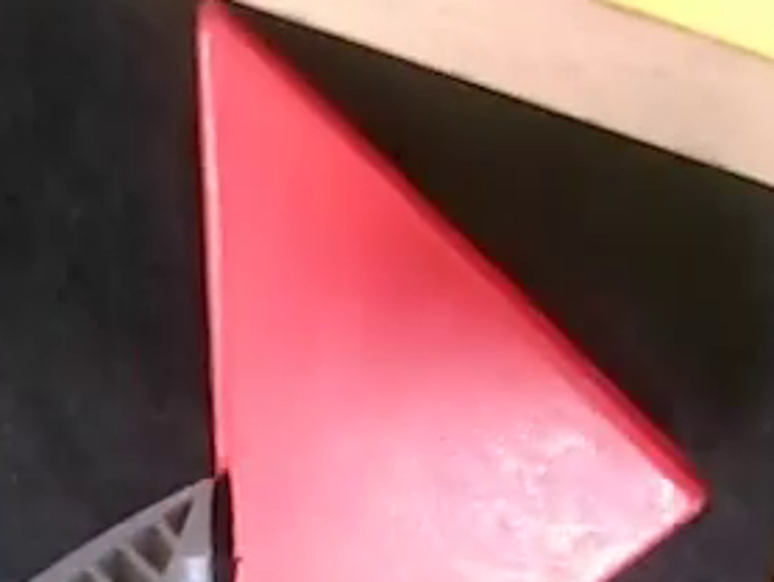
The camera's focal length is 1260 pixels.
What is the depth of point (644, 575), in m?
0.14
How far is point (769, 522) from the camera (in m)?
0.13
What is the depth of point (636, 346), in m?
0.13
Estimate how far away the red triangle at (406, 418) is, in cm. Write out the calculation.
Actual size ≈ 4.1 cm
Opposite edges: (211, 428), (637, 407)
Size in pixels = sqrt((637 - 211)^2 + (428 - 407)^2) = 427 px
Depth = focal length * actual size / size in pixels = 1260 * 4.1 / 427 = 12.1 cm
